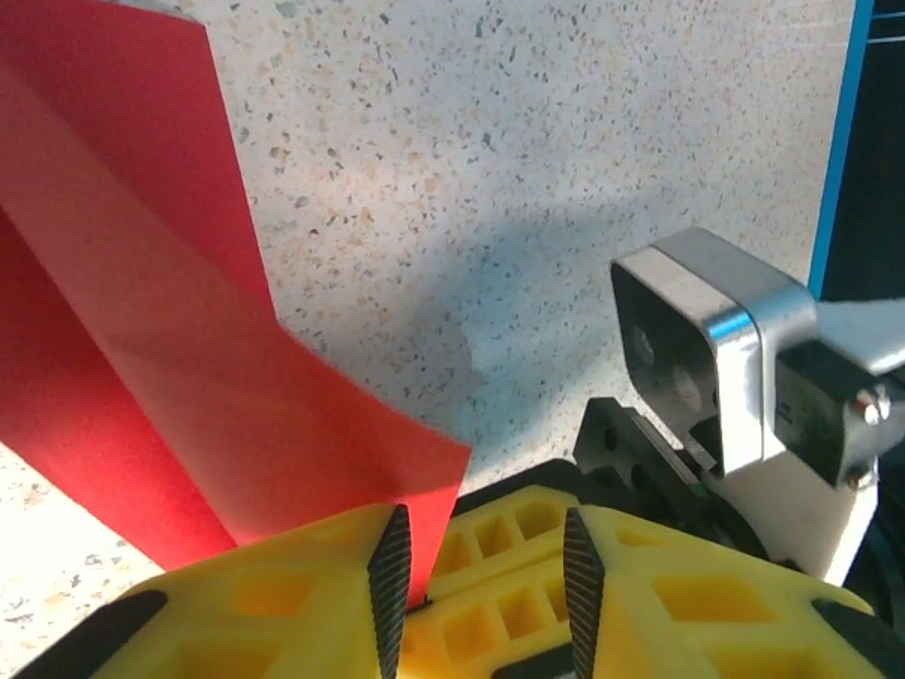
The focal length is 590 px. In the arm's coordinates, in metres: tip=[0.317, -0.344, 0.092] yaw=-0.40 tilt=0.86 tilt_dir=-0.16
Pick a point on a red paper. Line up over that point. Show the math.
Red paper: at (141, 335)
Where the gripper would land: (250, 394)
Gap right in the image: about -0.026 m
Gap up in the image: about 0.026 m
Image right, in the arm's axes = (cos(yaw), sin(yaw)) = (cos(-0.40), sin(-0.40)) = (0.921, -0.389)
Image up, in the arm's axes = (-sin(yaw), cos(yaw)) = (0.389, 0.921)
Move = gap right * image right + gap up * image up = -0.026 * (0.921, -0.389) + 0.026 * (0.389, 0.921) = (-0.014, 0.034) m
Goal = tip + move = (0.317, -0.344) + (-0.014, 0.034) = (0.303, -0.310) m
Distance to move = sqrt((-0.014)^2 + 0.034^2) = 0.037 m
Lined up before moving (within 0.02 m)? 0.037 >= 0.02, so no
